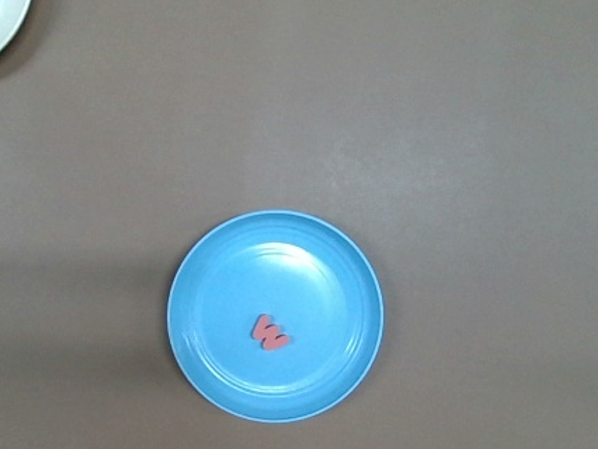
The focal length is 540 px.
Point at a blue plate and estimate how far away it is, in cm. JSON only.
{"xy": [275, 300], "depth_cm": 51.0}
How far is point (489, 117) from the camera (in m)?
0.493
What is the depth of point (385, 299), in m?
0.513
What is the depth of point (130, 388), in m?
0.529
